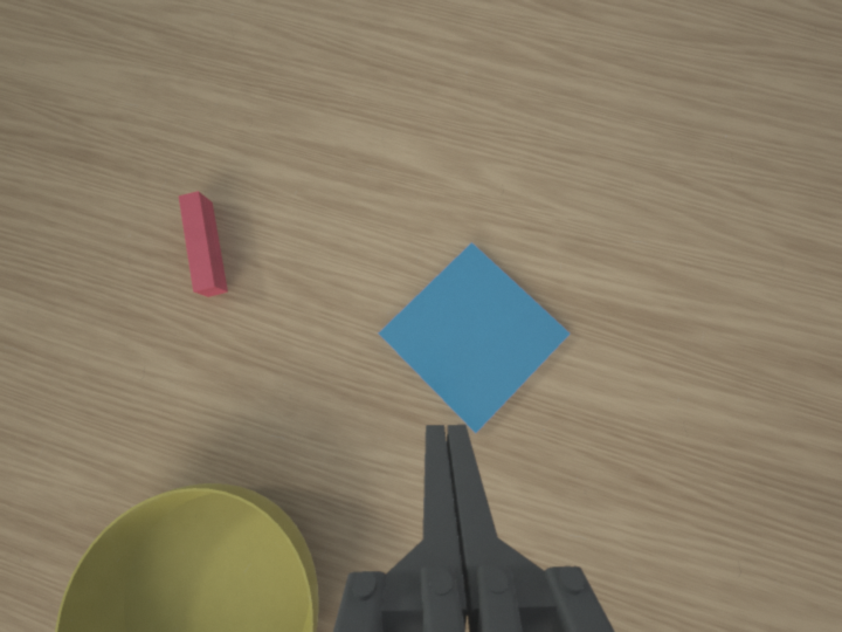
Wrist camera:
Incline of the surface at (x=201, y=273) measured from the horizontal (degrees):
0°
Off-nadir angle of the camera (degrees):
10°
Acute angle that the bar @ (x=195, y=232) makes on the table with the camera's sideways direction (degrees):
75°
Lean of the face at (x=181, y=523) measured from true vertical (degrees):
90°
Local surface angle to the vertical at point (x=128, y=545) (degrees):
32°
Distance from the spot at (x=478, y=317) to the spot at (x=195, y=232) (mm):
183mm
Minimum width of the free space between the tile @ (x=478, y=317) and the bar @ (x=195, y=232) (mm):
102mm
